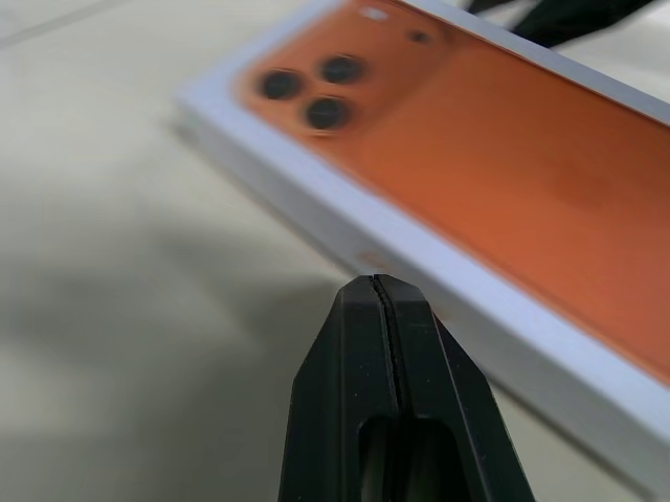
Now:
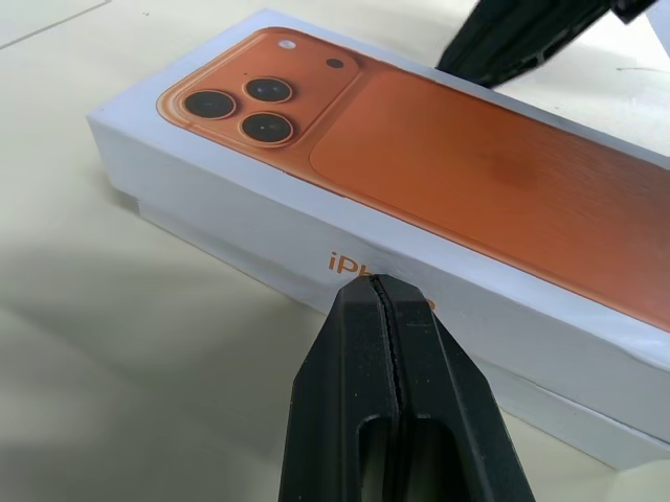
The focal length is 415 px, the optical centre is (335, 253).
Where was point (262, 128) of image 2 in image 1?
moved
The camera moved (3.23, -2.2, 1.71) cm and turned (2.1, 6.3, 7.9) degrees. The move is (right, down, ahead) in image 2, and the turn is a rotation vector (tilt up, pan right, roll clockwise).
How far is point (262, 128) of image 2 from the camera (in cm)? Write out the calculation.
In image 1: it moved, so can't triangulate
Estimated depth ≈ 11.2 cm
